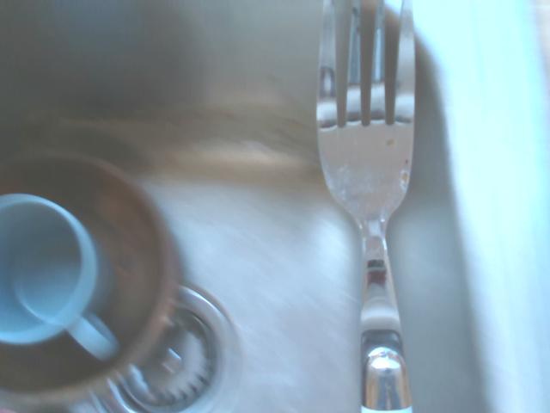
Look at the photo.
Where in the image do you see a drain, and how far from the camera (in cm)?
(184, 366), 35.2 centimeters
